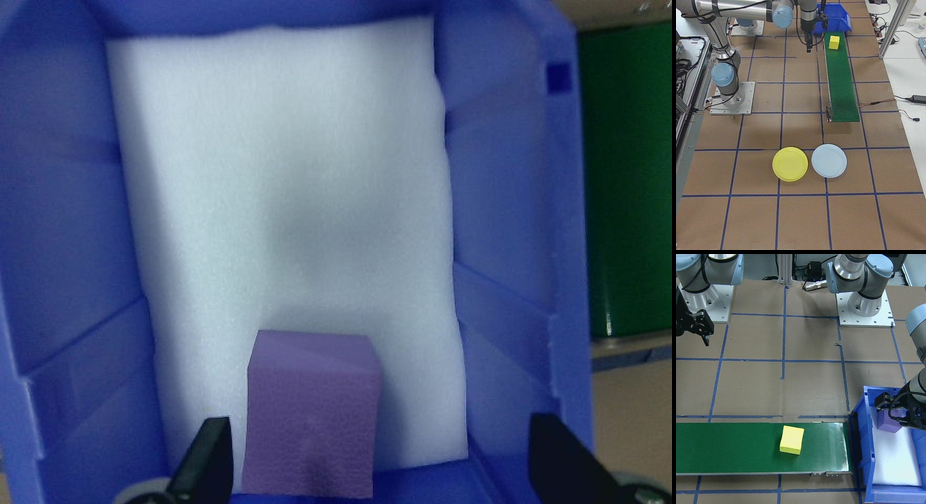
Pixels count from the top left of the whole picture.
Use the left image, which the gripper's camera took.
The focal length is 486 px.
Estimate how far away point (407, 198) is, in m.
0.262
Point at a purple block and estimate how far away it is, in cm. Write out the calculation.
Location: (310, 427)
Opposite edges: (248, 411), (375, 418)
Apparent span = √((375 − 248)² + (418 − 411)²) = 127 px
Physical span ≈ 5.7 cm
Distance = focal length × physical span ÷ apparent span = 486 × 5.7 ÷ 127 = 21.8 cm
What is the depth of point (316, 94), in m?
0.255
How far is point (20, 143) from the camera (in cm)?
17.6
